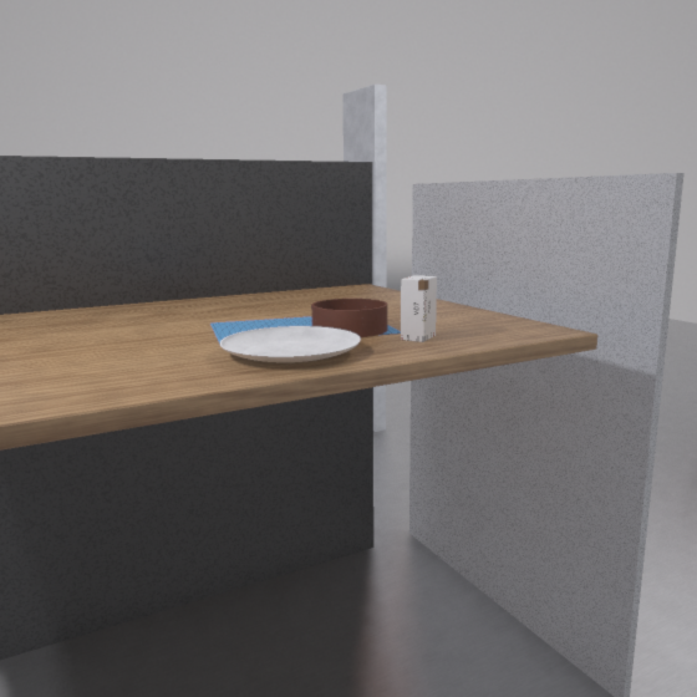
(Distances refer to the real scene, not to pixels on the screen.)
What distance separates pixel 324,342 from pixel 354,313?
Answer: 8 centimeters
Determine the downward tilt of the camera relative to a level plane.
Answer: 13 deg
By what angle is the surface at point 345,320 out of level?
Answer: 90 deg
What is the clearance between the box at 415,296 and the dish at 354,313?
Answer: 5 centimeters
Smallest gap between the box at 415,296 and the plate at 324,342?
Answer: 9 centimeters
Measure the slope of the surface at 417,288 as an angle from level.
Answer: 90 deg
